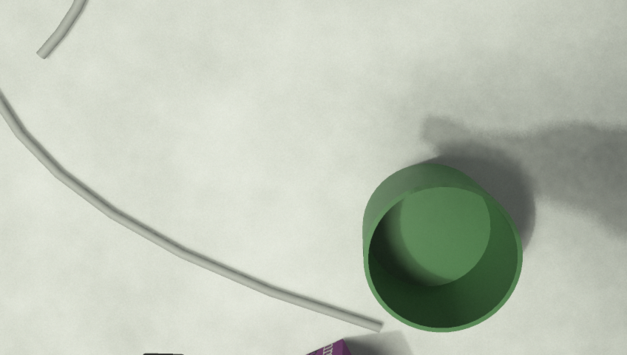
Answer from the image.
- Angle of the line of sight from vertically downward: 12 deg
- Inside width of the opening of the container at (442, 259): 2.8 inches
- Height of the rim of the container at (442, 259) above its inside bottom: 2.1 inches
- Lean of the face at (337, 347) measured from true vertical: 0 deg
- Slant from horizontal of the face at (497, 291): 90 deg
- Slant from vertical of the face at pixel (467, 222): 90 deg
